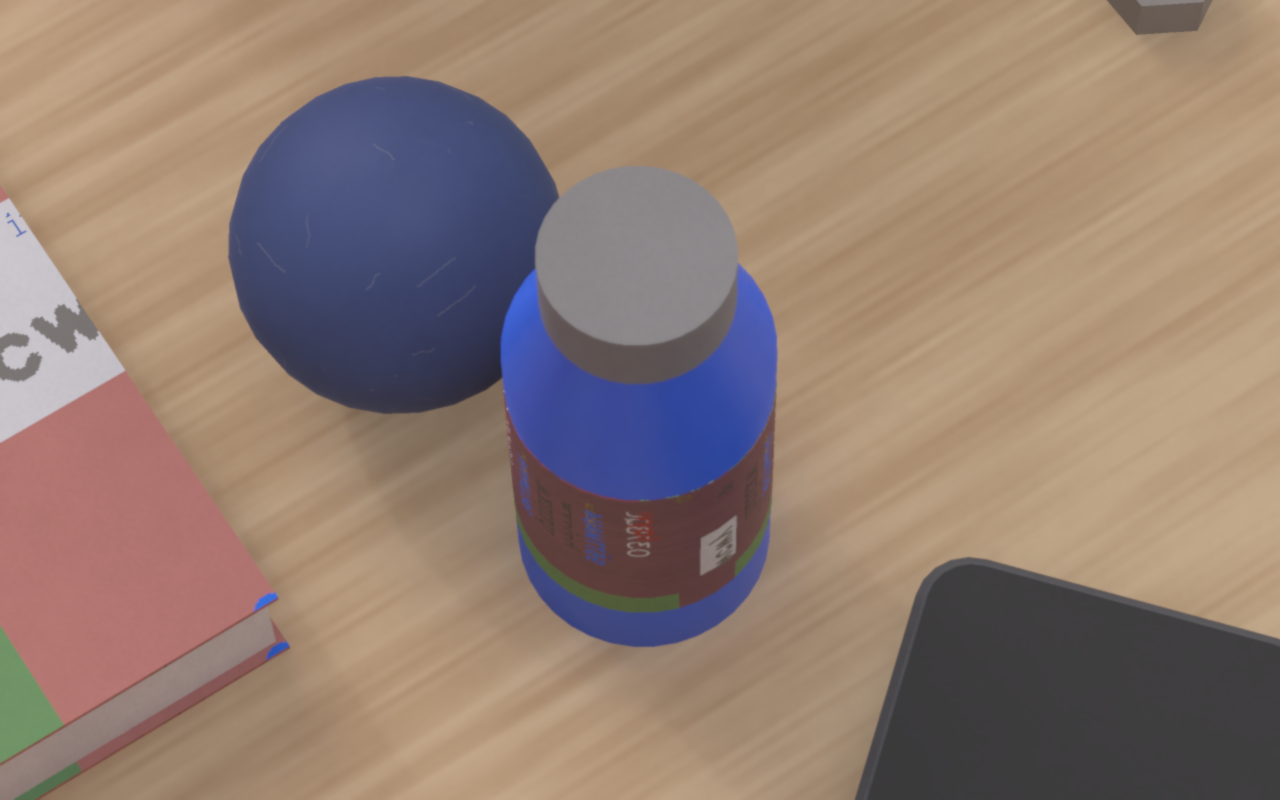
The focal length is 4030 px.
The segment joining the bottle near (640, 410) and the ball near (388, 242) has a length of 6.6 cm.
The segment joining point (694, 389) and point (265, 618) has a length of 10.0 cm.
The segment joining point (942, 780) and point (569, 670) has a length of 6.6 cm.
The segment joining point (351, 348) and point (451, 296) has a length of 1.9 cm.
The estimated depth of point (942, 780) from the camera is 65.7 cm.
Point (451, 296) has a depth from the camera of 65.3 cm.
